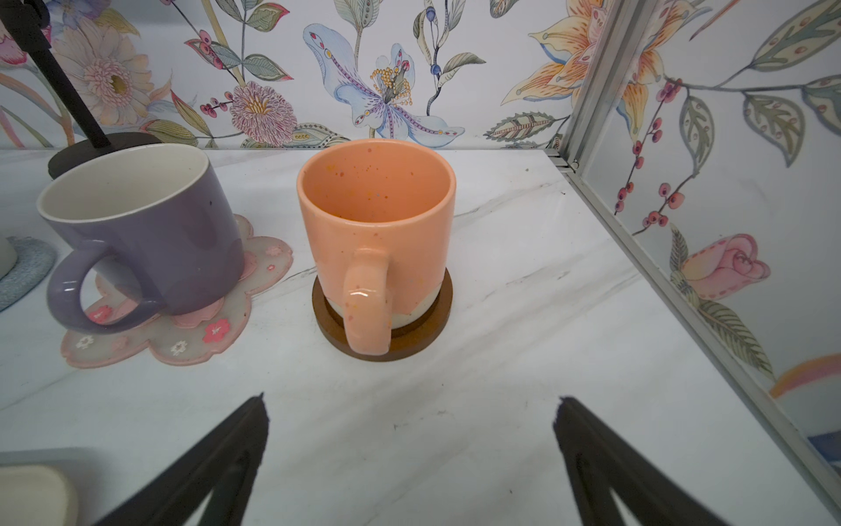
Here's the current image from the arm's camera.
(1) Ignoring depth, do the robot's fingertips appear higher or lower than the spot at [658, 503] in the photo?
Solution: higher
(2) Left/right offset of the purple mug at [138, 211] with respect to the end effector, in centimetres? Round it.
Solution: left 15 centimetres
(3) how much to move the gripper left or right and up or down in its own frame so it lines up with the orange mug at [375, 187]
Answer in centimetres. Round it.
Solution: left 2 centimetres, up 3 centimetres
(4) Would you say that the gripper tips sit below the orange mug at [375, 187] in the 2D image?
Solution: yes
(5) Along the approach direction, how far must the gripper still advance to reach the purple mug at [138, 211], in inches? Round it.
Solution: 4 inches
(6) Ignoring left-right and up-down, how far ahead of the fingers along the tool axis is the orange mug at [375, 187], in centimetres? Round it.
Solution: 15 centimetres
